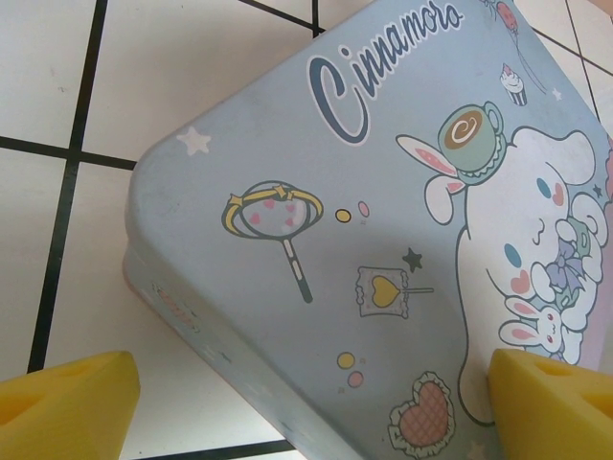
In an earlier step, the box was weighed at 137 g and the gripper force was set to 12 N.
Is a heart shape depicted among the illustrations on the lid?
Yes, heart shapes are depicted among the illustrations on the lid.
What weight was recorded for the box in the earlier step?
The recorded weight of the box was 137 g.
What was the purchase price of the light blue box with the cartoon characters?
The purchase price cannot be determined from the photo.
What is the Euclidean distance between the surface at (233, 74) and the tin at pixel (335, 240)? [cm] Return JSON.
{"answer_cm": 12.1}
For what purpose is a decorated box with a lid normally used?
Storing small items.
